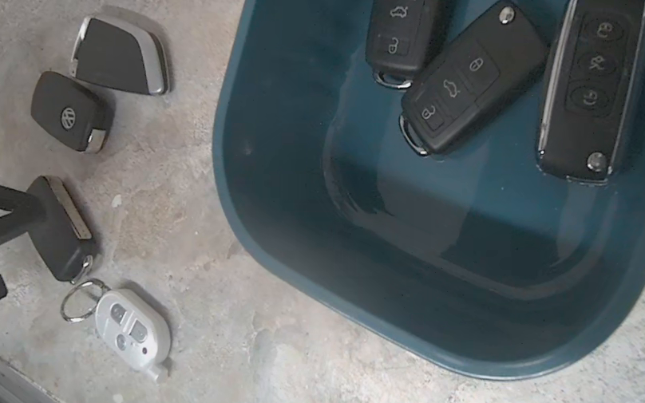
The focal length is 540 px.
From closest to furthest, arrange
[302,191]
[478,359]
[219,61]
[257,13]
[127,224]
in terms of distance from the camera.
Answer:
1. [478,359]
2. [257,13]
3. [302,191]
4. [219,61]
5. [127,224]

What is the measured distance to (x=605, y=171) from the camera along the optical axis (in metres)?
0.183

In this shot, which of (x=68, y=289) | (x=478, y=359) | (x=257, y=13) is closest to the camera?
(x=478, y=359)

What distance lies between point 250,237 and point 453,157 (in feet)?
0.305

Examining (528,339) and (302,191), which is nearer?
(528,339)

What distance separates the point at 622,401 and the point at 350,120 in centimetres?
16.4

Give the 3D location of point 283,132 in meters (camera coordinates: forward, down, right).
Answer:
(0.245, -0.029, -0.015)

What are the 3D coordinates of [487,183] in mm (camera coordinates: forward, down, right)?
(225, -7, 72)

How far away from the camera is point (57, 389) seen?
395 mm

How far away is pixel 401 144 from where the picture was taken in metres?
0.248

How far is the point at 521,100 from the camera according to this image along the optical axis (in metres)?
0.217

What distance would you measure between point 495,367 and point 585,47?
112 mm

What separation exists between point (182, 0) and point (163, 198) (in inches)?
4.42

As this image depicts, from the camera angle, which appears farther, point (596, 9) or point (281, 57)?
point (281, 57)

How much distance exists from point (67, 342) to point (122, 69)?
172mm

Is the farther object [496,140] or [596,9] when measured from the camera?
[496,140]

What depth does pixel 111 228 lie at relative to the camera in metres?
0.370

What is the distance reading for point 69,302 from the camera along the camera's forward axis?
0.390 m

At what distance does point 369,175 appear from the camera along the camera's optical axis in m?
0.257

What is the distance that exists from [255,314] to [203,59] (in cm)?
14.1

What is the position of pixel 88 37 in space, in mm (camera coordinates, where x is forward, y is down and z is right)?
(363, -98, -143)

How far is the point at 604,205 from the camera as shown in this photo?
0.196m

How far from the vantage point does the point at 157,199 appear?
0.347m
